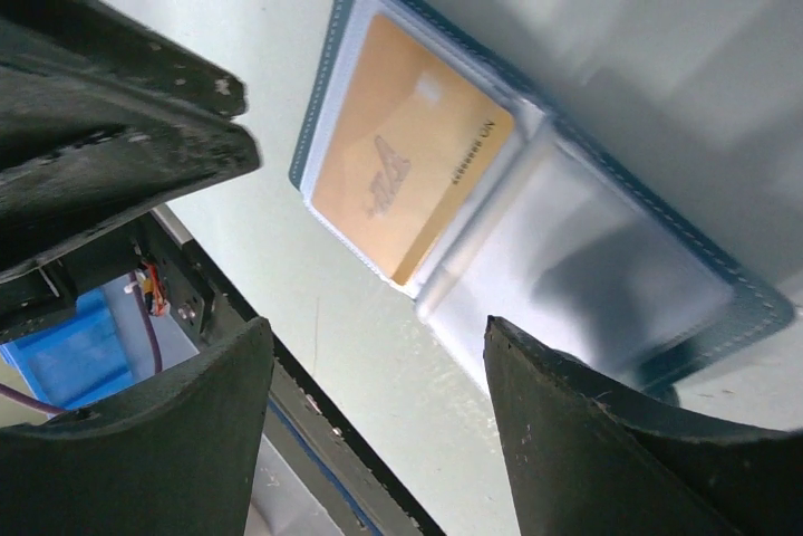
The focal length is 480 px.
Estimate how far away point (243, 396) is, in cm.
11.4
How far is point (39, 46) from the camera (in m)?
0.10
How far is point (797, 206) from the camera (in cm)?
10.7
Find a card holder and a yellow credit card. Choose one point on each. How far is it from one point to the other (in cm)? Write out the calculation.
Card holder: pixel (450, 173), depth ≈ 14.9 cm
Yellow credit card: pixel (423, 128), depth ≈ 14.8 cm
Offset across the image ≈ 1.6 cm
Depth offset = 14.9 - 14.8 = 0.1 cm
Total distance = √(offset across the image² + depth offset²) = √(1.6² + 0.1²) = 1.6 cm
